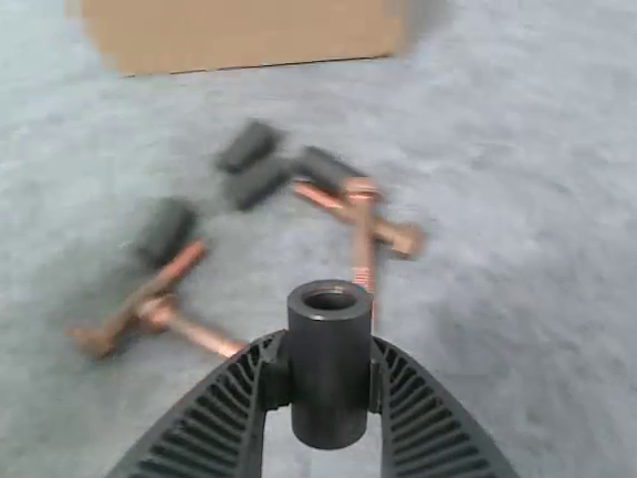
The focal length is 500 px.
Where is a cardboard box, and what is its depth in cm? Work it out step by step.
Pixel: (142, 35)
Edges: (91, 37), (401, 37)
Span in pixels = 401 - 91 = 310 px
Actual span ~ 18.0 cm
Depth = focal length * actual span / span in pixels = 500 * 18.0 / 310 = 29.0 cm
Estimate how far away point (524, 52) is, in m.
0.316
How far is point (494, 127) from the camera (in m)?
0.290
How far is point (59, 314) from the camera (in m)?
0.252
